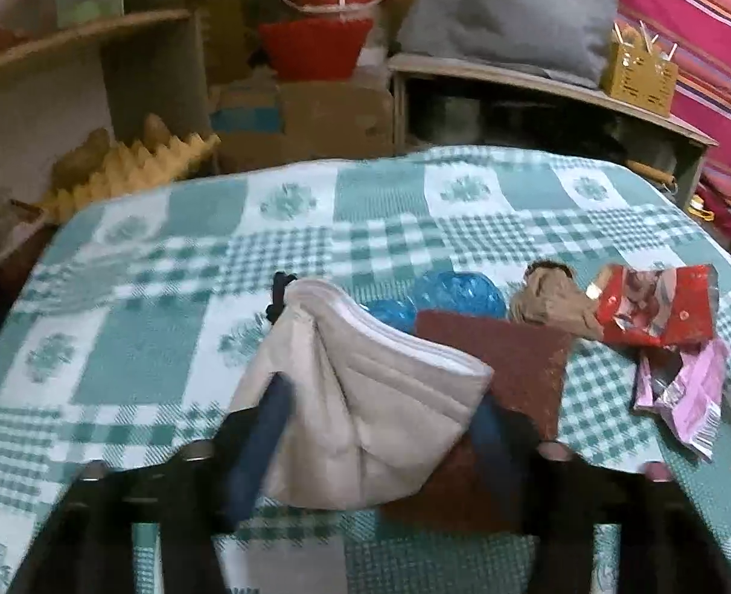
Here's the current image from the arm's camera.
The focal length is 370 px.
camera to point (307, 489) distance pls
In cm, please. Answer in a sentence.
The estimated depth of point (307, 489) from the camera is 11.6 cm.

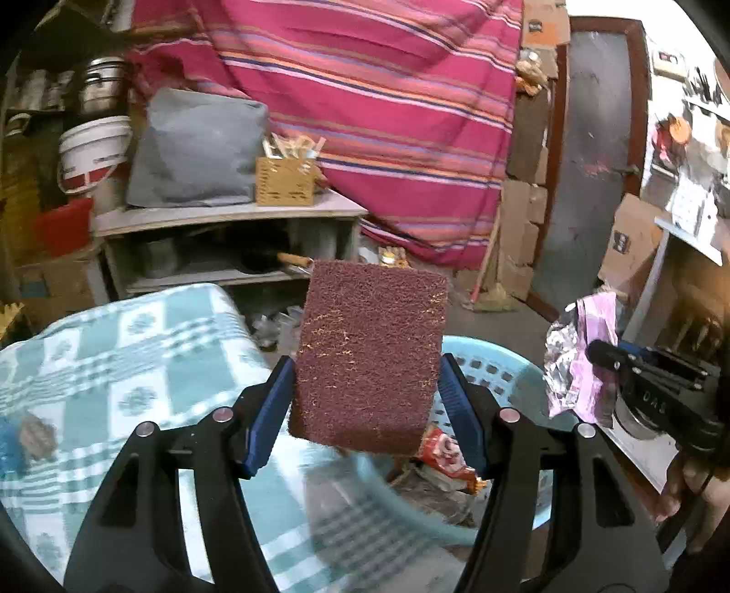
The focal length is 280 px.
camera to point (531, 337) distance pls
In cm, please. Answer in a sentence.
The estimated depth of point (531, 337) from the camera is 125.5 cm.

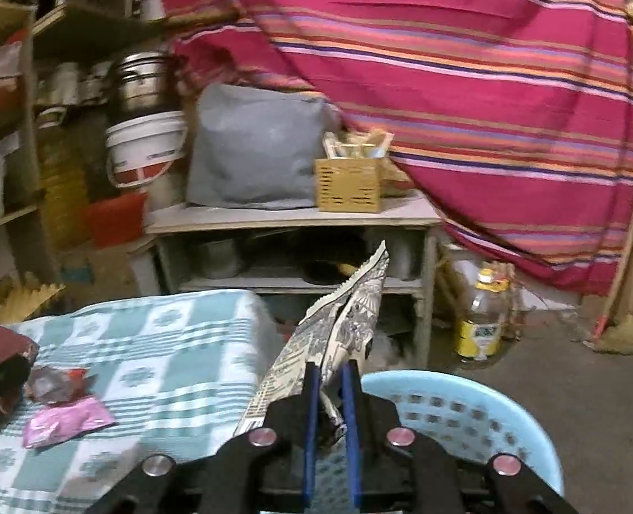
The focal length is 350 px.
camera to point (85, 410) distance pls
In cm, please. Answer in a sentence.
The estimated depth of point (85, 410) from the camera is 29.9 cm.

